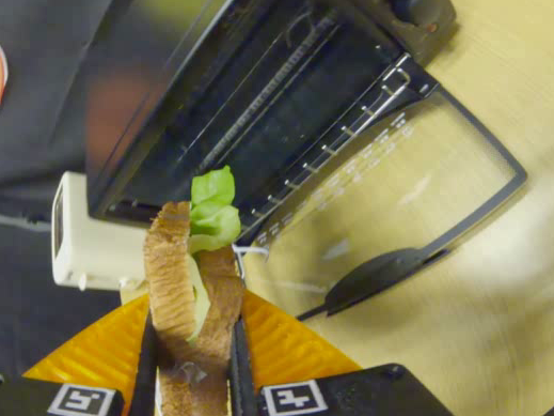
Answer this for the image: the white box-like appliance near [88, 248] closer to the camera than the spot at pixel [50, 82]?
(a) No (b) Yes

b

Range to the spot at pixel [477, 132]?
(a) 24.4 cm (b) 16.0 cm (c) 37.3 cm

a

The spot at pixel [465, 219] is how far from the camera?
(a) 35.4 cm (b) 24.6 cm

b

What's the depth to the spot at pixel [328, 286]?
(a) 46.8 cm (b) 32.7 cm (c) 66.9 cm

b

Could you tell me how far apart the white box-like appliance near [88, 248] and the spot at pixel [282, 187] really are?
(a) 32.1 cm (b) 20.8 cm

a

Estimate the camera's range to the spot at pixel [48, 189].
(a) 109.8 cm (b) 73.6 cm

b

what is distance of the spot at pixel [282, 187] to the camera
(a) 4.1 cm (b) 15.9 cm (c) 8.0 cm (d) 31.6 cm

d

